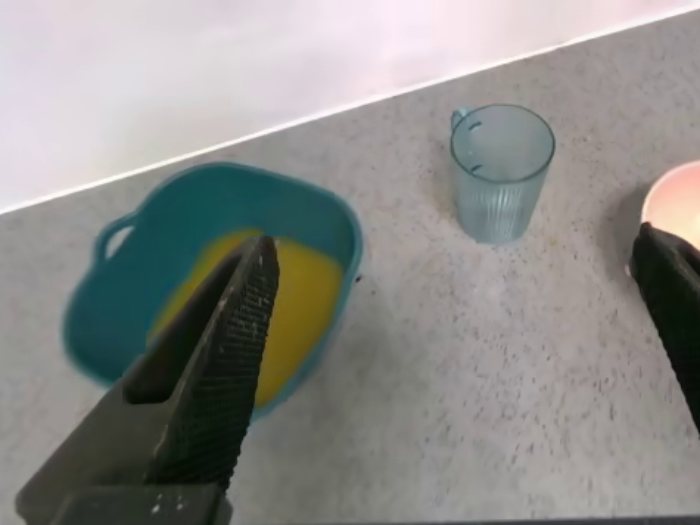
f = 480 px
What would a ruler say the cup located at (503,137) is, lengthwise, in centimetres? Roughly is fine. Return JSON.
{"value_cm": 12}
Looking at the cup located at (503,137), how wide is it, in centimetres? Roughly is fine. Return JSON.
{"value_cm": 7}
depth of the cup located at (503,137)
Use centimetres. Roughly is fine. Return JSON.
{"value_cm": 42}
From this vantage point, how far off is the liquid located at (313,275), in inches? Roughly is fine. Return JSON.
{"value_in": 18}
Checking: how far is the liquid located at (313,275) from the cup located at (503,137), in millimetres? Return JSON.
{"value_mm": 218}
